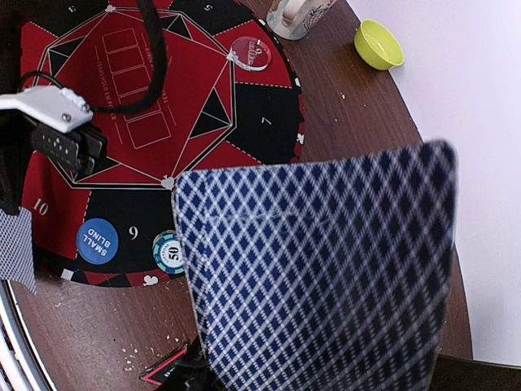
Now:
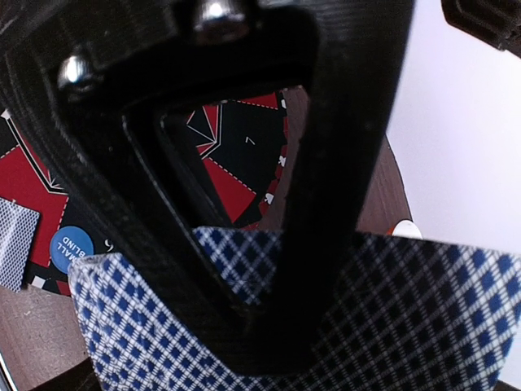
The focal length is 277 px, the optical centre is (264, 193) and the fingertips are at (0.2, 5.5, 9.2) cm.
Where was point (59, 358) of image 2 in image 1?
[90, 347]
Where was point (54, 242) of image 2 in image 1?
[79, 235]
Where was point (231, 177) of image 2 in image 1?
[250, 158]
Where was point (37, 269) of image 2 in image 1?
[65, 262]
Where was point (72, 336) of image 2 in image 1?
[101, 324]
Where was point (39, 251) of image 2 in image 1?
[66, 244]
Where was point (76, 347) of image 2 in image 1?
[106, 334]
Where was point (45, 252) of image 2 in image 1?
[72, 245]
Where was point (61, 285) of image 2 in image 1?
[89, 275]
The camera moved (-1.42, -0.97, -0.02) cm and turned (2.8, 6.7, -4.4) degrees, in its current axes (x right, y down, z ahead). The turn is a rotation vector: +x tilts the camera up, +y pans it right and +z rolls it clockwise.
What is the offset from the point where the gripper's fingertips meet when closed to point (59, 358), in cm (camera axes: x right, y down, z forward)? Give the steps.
Match in image 1: (90, 347)
Lens distortion: too large to triangulate
Estimated depth ~ 19.2 cm
Right of the camera ~ -20.9 cm
Down from the camera ~ 16.8 cm
From the fingertips = (right, down, depth) - fingertips = (-20.9, 16.8, 19.2) - (0.2, 5.5, 9.2) = (-21.1, 11.3, 10.0) cm
Between the fingers? no
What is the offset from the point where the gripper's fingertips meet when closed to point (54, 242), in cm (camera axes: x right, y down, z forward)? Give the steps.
Match in image 1: (79, 235)
Lens distortion: too large to triangulate
Estimated depth ~ 21.8 cm
Right of the camera ~ -21.0 cm
Down from the camera ~ 4.9 cm
From the fingertips = (right, down, depth) - fingertips = (-21.0, 4.9, 21.8) - (0.2, 5.5, 9.2) = (-21.2, -0.6, 12.6) cm
Between the fingers? no
